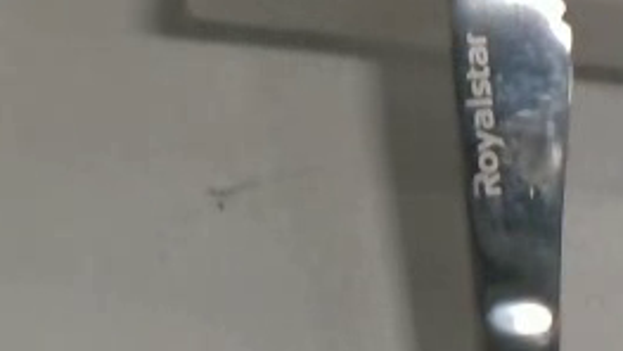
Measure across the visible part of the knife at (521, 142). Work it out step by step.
Physical size ≈ 1.5 cm
Endpoints: (463, 144), (564, 141)
Apparent size = √((564 − 463)² + (144 − 141)²) = 101 px
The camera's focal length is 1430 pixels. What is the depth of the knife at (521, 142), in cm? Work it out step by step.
Distance from the camera = focal length × physical size / apparent size = 1430 × 1.5 / 101 = 21.2 cm
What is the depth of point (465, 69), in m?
0.21
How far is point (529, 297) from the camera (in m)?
0.21
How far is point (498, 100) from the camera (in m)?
0.21
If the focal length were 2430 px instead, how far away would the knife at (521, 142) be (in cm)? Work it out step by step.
Distance from the camera = focal length × physical size / apparent size = 2430 × 1.5 / 101 = 36.1 cm
